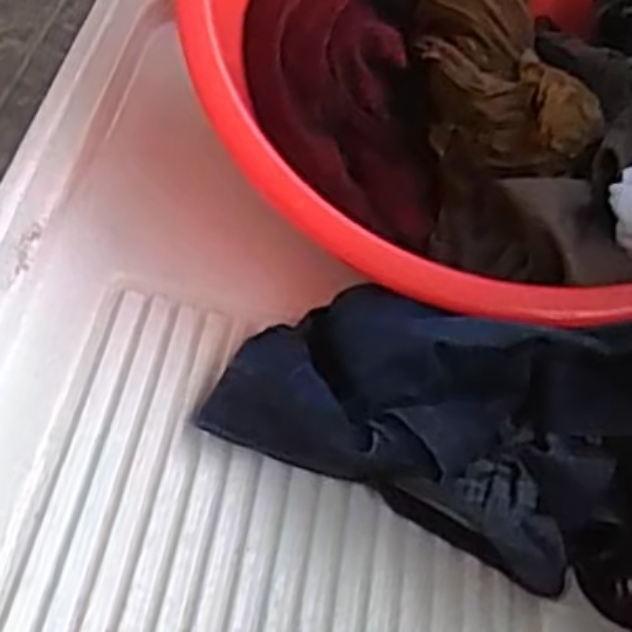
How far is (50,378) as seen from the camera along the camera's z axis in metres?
0.584

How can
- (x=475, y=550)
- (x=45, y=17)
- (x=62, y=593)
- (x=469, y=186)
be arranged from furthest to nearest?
(x=45, y=17)
(x=469, y=186)
(x=475, y=550)
(x=62, y=593)

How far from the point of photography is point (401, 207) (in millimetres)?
657

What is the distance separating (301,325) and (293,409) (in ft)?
0.265

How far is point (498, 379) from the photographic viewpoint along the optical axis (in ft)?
1.797

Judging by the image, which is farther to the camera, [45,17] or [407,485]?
[45,17]

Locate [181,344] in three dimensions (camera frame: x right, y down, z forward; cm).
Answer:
(-8.0, 1.7, 62.4)

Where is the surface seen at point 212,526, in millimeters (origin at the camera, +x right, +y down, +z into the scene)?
(-54, 111, 554)

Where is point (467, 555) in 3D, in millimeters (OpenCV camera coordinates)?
(83, 131, 575)

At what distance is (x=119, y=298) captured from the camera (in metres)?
0.636

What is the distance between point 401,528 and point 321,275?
0.167 meters

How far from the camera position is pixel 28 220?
0.620 metres

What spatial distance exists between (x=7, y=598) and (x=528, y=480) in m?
0.266

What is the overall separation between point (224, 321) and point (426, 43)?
0.698ft

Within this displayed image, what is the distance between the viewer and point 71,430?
22.65 inches

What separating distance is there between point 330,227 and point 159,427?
14.7 cm

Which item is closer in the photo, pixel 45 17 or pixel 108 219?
pixel 108 219

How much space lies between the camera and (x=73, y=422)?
1.896ft

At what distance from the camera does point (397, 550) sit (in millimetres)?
571

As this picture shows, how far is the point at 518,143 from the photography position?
61.3 centimetres

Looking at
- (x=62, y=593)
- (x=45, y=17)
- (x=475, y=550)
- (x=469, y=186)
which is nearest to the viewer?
(x=62, y=593)

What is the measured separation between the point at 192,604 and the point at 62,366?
156 millimetres
